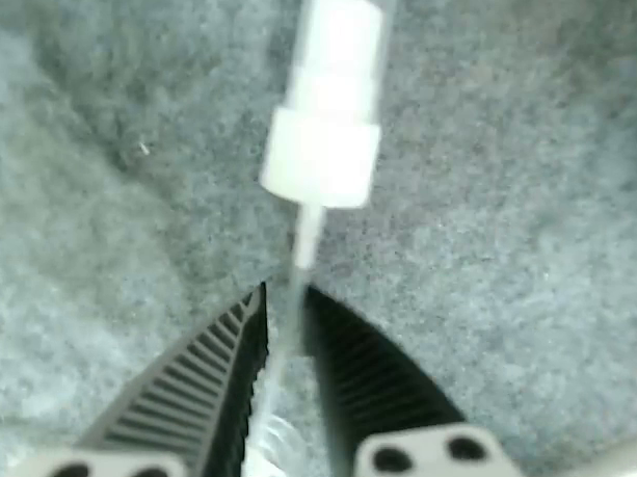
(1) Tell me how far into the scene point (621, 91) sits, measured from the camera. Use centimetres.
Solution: Depth: 10.1 centimetres.
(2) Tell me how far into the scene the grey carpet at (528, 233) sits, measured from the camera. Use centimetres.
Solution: Depth: 11.6 centimetres.
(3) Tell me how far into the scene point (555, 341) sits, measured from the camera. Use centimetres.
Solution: Depth: 13.0 centimetres.
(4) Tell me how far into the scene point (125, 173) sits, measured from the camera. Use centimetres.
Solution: Depth: 10.9 centimetres.
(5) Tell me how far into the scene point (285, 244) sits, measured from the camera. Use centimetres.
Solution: Depth: 11.7 centimetres.
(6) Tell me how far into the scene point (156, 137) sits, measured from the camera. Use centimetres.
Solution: Depth: 10.5 centimetres.
